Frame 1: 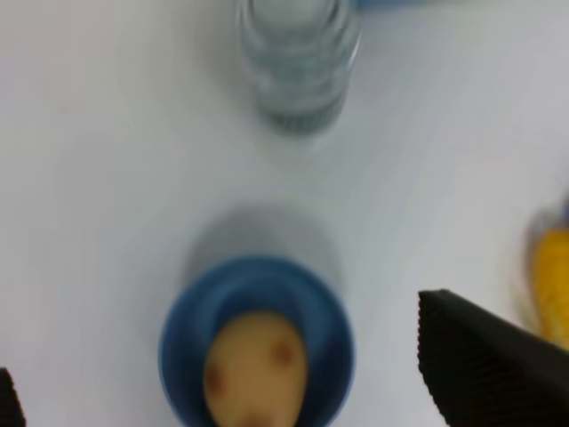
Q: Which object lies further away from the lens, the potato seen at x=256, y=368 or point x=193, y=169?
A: point x=193, y=169
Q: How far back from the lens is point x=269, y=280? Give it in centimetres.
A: 37.6 centimetres
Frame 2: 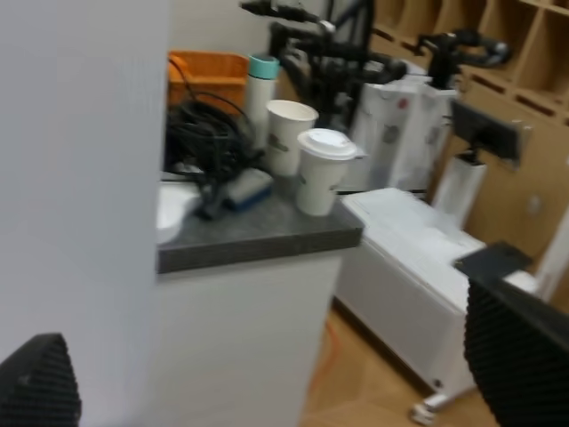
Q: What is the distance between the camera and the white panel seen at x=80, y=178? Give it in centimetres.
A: 56.0 centimetres
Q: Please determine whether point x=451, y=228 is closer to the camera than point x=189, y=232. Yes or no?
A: no
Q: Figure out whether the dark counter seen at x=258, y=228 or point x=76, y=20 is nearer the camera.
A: point x=76, y=20
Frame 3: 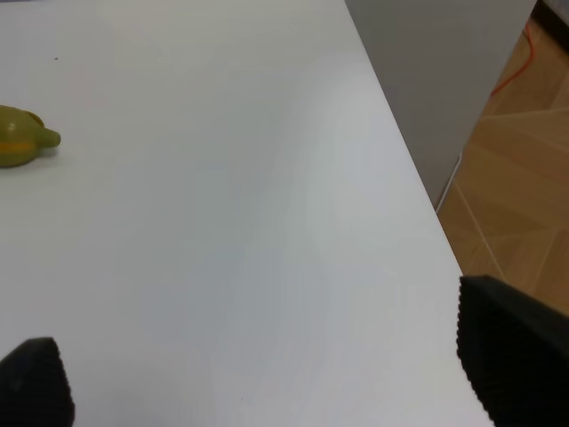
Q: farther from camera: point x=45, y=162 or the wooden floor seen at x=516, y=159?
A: the wooden floor seen at x=516, y=159
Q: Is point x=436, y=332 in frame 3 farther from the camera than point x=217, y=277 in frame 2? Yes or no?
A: no
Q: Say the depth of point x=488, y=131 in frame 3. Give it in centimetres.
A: 163.1 centimetres
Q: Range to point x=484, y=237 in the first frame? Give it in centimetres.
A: 36.6 centimetres
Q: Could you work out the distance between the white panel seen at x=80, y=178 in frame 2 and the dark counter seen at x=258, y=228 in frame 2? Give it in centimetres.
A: 28.7 centimetres
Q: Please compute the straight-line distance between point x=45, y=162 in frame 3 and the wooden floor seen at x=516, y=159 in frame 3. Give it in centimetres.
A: 142.7 centimetres
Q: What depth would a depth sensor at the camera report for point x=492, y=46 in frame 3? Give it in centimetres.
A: 80.1 centimetres
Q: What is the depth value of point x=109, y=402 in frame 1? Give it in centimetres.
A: 39.4 centimetres
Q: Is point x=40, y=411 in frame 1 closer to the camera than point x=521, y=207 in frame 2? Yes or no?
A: yes
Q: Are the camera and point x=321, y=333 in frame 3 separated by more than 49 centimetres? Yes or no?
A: no
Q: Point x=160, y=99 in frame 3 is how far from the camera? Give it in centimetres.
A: 48.7 centimetres
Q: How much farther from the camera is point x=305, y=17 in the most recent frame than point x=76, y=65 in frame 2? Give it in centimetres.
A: 9.7 centimetres
